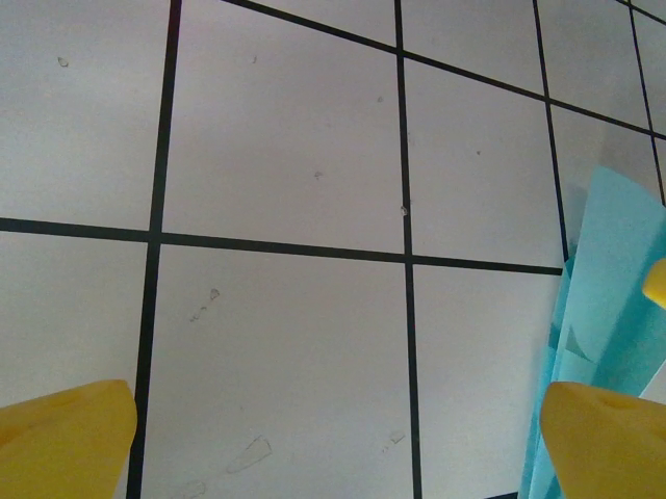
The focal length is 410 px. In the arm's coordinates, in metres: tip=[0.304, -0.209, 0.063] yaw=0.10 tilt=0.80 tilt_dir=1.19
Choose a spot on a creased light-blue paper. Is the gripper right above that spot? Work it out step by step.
Creased light-blue paper: at (607, 340)
Where the gripper would land: (267, 383)
Error right in the picture: about 0.177 m
Error up in the picture: about 0.016 m
Picture right, in the arm's axes = (cos(yaw), sin(yaw)) = (cos(0.10), sin(0.10)) = (0.995, 0.100)
Picture up, in the arm's axes = (-sin(yaw), cos(yaw)) = (-0.100, 0.995)
Move = error right * picture right + error up * picture up = 0.177 * (0.995, 0.100) + 0.016 * (-0.100, 0.995) = (0.175, 0.034) m
Goal = tip + move = (0.304, -0.209) + (0.175, 0.034) = (0.479, -0.175) m
Distance to move = sqrt(0.175^2 + 0.034^2) = 0.178 m
Lined up (within 0.02 m)? 0.178 >= 0.02, so no
